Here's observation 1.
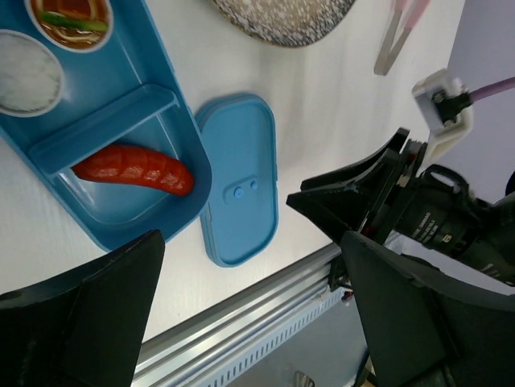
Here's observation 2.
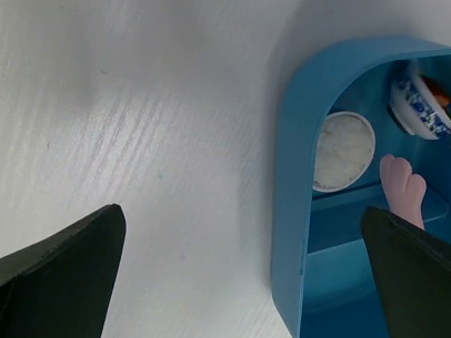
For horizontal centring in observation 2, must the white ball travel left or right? left
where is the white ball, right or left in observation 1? left
